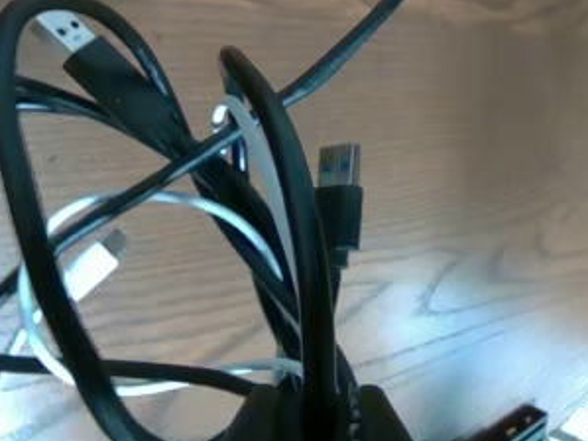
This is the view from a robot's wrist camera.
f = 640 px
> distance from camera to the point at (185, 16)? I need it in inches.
11.9 in
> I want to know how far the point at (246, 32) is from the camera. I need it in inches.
12.9 in
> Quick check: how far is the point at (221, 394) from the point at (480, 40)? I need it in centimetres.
30.7 cm
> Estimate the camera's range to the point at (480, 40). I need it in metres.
0.462 m
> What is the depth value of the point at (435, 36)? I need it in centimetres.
42.9 cm
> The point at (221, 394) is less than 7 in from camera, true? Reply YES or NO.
NO
